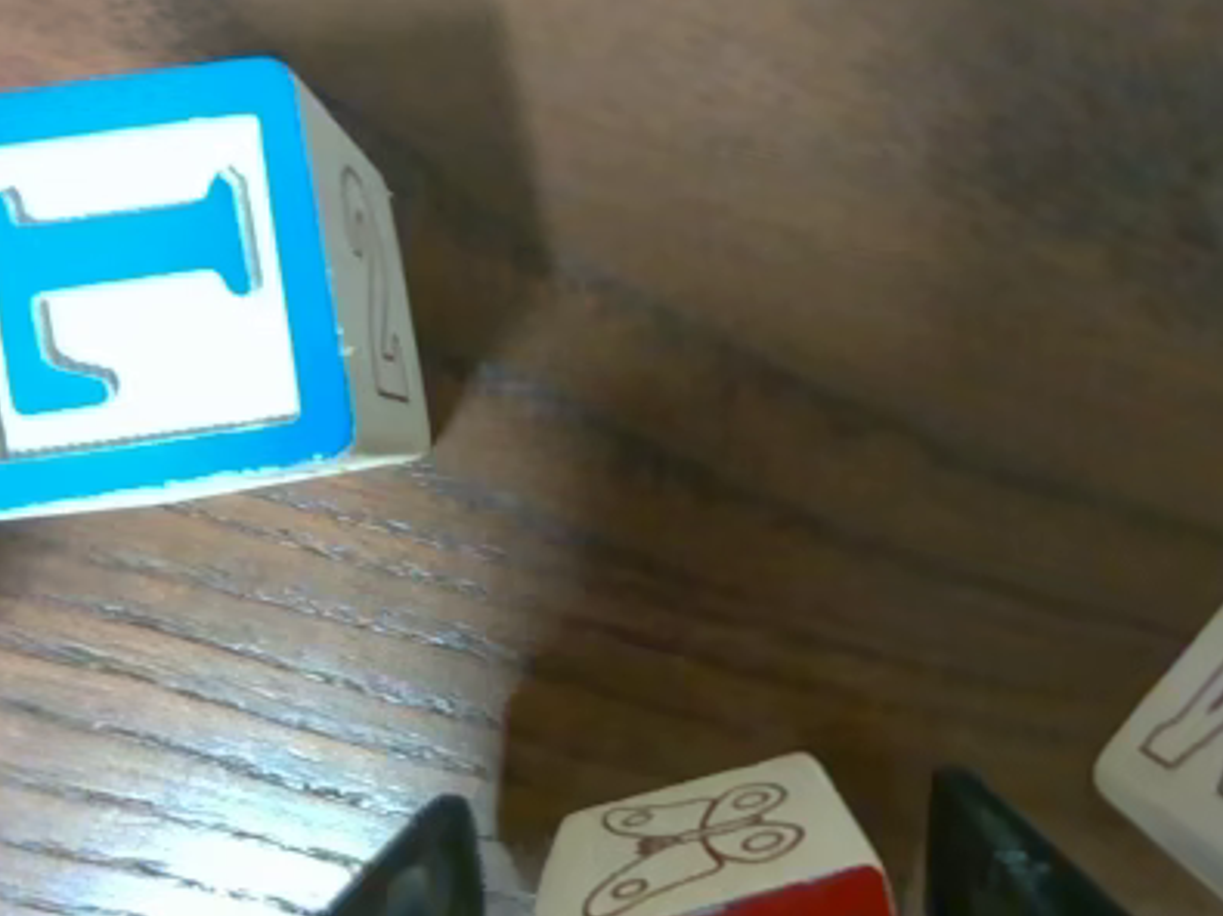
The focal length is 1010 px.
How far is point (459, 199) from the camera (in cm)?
10.4
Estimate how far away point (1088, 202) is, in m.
0.108
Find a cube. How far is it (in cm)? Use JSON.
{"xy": [143, 224], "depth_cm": 7.4}
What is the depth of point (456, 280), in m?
0.104
